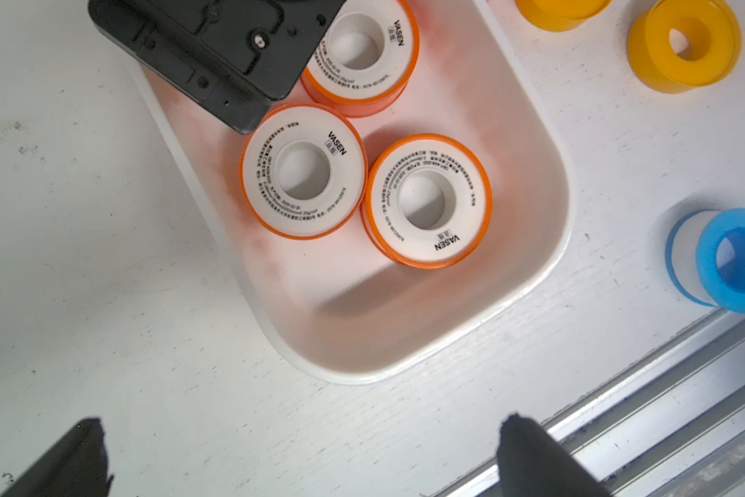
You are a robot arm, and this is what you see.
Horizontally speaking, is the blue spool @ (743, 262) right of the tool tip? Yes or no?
Yes.
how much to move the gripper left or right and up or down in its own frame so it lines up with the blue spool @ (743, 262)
24.6 cm to the right / 6.8 cm down.
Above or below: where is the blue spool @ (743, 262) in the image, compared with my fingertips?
Above.
